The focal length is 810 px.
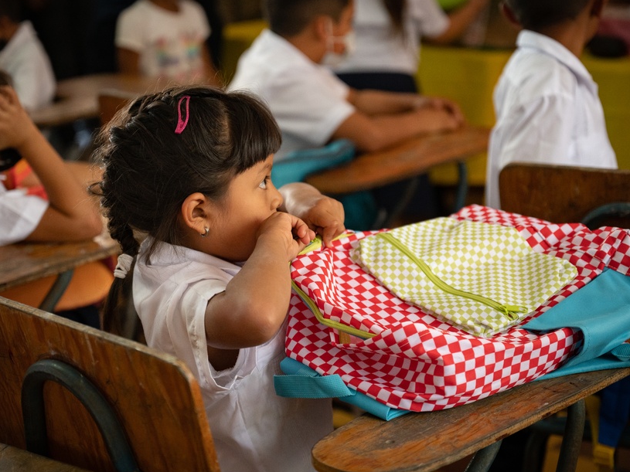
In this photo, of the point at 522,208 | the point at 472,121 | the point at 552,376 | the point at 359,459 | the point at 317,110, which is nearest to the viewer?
the point at 359,459

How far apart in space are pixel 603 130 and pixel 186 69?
8.62 ft

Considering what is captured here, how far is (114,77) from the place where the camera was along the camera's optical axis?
13.2 ft

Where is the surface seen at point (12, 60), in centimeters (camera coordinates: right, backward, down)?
(-140, -374, -81)

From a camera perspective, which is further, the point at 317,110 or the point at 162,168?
the point at 317,110

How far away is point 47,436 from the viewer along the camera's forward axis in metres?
1.14

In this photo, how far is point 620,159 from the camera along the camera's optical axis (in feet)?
11.7

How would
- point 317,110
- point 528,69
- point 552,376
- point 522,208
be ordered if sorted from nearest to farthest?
point 552,376 → point 522,208 → point 528,69 → point 317,110

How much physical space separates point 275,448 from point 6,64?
3073 mm

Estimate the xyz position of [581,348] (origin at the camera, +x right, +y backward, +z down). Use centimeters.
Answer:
(37, -113, 15)

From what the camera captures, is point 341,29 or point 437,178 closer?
point 341,29

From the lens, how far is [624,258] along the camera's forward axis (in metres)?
1.24

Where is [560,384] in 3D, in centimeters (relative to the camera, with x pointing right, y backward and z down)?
(33, -112, 20)

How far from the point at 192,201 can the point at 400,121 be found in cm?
162

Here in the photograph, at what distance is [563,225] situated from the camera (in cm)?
134

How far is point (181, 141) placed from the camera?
3.95 feet

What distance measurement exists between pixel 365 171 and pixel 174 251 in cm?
123

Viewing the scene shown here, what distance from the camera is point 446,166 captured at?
4.09 m

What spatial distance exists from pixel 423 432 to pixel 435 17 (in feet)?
10.1

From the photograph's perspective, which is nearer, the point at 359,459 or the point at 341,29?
the point at 359,459

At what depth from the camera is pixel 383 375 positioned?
43.0 inches

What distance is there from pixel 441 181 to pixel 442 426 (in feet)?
10.3

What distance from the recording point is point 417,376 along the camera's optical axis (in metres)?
1.06
